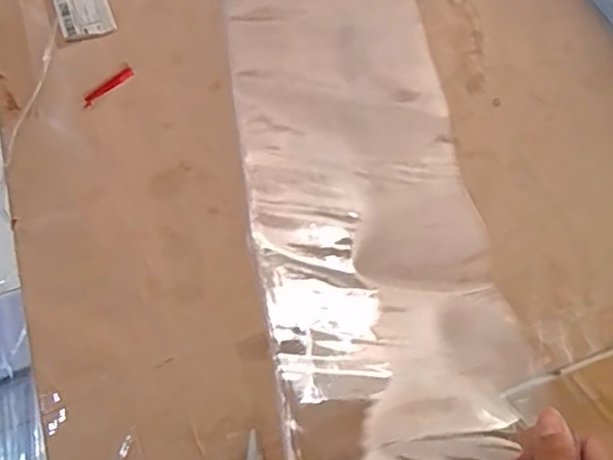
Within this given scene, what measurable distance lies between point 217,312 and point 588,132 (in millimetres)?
275

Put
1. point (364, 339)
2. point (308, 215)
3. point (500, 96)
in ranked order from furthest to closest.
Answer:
point (500, 96), point (308, 215), point (364, 339)

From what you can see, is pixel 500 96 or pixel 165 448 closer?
pixel 165 448

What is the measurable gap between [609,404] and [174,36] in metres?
0.385

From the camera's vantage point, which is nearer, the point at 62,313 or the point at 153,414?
the point at 153,414

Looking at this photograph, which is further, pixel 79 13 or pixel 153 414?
pixel 79 13

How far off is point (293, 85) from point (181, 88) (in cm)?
8.8

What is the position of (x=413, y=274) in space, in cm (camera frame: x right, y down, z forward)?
(6.3, 2.6, 34.9)

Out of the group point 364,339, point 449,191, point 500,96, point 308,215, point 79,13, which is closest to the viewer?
point 364,339

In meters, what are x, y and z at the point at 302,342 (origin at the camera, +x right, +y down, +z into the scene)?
(-0.002, 0.055, 0.297)

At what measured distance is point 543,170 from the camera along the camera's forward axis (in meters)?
0.392

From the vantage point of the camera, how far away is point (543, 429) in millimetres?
279

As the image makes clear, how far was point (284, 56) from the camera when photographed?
42.6 cm

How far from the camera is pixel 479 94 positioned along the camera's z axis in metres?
0.424

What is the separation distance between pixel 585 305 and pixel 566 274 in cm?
2.1

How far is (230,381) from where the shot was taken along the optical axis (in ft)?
1.113

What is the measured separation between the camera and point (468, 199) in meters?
0.381

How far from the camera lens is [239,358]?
1.133 ft

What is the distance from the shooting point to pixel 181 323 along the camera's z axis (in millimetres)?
361

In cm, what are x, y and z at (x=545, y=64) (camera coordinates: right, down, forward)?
(17.6, -12.2, 43.5)

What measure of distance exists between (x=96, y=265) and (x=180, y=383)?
0.097 metres

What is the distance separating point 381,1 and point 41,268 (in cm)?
31.5

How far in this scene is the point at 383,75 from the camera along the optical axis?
431 mm
